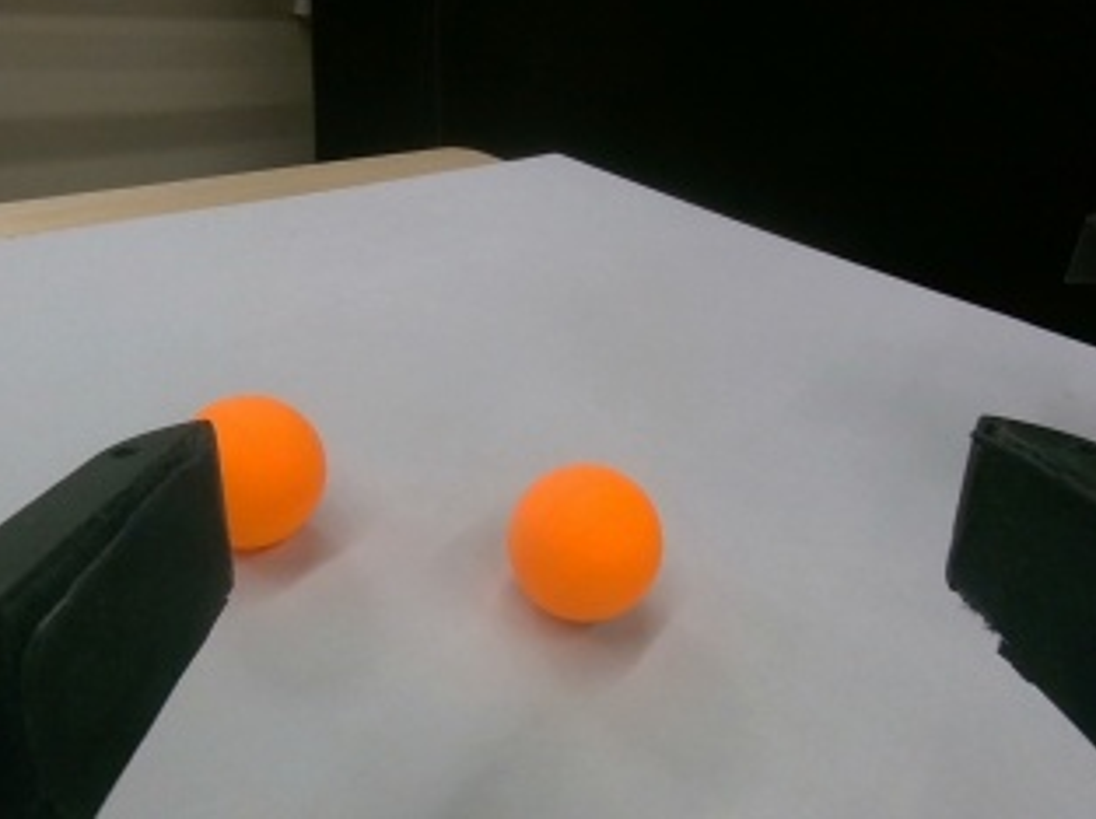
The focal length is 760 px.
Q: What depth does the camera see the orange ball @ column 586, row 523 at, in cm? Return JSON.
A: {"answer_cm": 18.3}
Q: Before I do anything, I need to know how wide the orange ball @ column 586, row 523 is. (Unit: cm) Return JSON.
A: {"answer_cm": 3.7}
